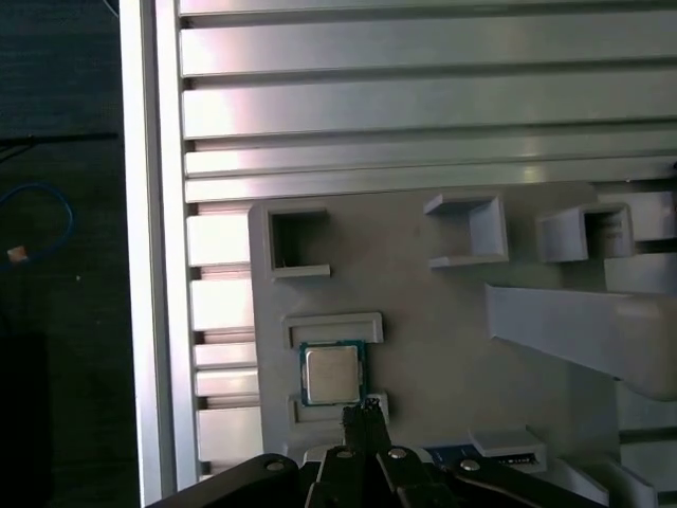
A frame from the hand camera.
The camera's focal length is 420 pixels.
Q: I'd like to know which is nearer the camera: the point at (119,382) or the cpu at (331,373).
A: The cpu at (331,373)
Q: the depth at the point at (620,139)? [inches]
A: About 10.6 inches
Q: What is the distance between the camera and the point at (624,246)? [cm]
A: About 22.1 centimetres
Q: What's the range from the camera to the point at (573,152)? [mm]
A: About 268 millimetres
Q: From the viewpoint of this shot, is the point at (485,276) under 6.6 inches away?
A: No
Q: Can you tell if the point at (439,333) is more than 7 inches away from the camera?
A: Yes
